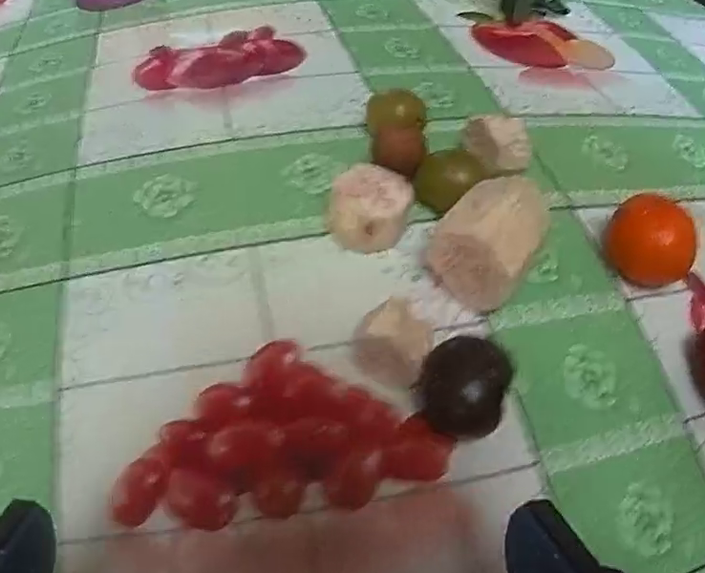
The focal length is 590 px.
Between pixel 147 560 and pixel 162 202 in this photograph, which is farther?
pixel 162 202

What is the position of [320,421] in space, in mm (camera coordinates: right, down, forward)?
(-9, 38, 161)

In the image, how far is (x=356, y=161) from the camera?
0.231 m

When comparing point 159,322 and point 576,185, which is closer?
point 159,322

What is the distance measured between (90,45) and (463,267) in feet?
0.855

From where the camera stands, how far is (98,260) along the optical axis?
194 millimetres

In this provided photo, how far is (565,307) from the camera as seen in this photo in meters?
0.192

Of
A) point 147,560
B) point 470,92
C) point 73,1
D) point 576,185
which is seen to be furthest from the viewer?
point 73,1

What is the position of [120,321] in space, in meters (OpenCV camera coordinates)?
(-0.074, 0.011, 0.178)

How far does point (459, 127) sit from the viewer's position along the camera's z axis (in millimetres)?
251

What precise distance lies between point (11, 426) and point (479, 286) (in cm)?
15.0

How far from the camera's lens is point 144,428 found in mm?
155

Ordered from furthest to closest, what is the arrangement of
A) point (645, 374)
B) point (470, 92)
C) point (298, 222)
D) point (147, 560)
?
point (470, 92) → point (298, 222) → point (645, 374) → point (147, 560)

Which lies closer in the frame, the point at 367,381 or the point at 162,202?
the point at 367,381

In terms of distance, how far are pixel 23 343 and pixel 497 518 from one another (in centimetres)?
15.6

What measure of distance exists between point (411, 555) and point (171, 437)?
7.3 cm

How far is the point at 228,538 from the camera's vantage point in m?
0.138

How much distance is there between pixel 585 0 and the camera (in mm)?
373

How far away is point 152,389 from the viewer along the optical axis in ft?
0.537

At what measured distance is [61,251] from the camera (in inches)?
7.71

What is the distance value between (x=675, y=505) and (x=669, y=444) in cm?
2.0

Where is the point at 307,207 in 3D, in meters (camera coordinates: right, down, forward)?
(-0.016, -0.029, 0.213)

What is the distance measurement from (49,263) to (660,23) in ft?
1.413
